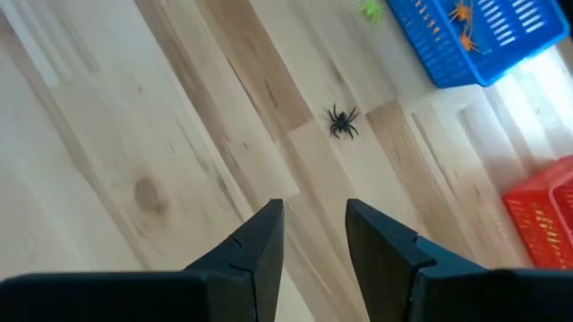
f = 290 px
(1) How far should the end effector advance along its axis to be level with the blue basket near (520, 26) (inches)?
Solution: 8.4 inches
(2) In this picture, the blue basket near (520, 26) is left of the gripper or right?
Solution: right
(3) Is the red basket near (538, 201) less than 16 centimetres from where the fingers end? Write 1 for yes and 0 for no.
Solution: 0
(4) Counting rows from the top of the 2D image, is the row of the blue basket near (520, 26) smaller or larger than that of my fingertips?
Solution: smaller
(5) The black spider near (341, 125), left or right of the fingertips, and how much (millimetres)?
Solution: right: 35 millimetres
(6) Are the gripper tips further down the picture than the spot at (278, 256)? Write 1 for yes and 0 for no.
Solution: 0
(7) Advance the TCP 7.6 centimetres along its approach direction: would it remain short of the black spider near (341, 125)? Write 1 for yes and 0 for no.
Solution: 1
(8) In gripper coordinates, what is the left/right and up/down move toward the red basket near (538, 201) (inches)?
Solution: right: 8.2 inches, down: 2.7 inches
